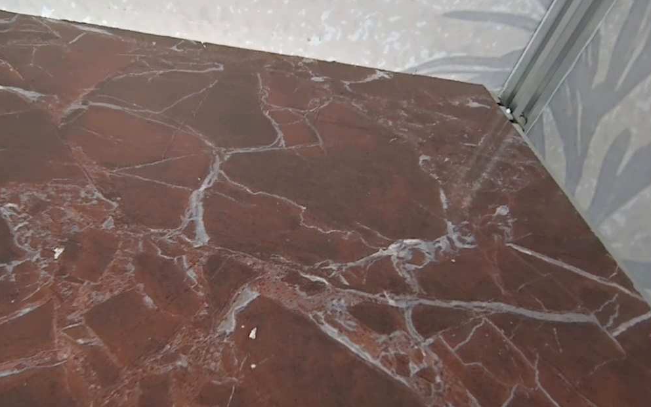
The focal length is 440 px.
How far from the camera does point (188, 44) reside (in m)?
0.383

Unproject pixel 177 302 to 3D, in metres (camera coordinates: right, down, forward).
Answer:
(-0.072, 0.044, 0.201)

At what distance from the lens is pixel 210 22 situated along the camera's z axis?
0.433 meters

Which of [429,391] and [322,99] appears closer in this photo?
[429,391]

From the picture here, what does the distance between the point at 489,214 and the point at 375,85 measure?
0.524ft

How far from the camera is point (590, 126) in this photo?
43.4 centimetres

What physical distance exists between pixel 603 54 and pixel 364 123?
0.224 meters

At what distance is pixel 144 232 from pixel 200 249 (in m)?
0.032

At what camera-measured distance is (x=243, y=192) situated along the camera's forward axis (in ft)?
0.884

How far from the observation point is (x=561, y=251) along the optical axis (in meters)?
0.319

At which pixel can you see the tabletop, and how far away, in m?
[256, 250], 0.239 m

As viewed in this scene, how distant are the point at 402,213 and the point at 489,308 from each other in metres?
0.075

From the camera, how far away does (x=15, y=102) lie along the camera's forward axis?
0.880 feet

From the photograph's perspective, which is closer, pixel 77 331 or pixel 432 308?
pixel 77 331

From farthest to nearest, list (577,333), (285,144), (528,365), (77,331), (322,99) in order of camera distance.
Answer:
(322,99)
(285,144)
(577,333)
(528,365)
(77,331)

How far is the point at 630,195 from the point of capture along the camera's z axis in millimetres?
392

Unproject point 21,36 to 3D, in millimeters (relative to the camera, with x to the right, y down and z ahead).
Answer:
(-238, -122, 322)

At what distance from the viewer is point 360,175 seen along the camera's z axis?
31.6 centimetres
